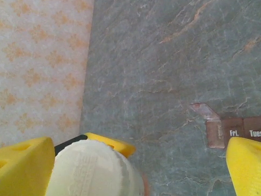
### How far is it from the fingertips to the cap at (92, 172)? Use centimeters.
2.9 cm.

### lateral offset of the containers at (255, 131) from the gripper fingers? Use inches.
Right: 5.3 in.

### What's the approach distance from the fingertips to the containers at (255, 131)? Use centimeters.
11.8 cm.

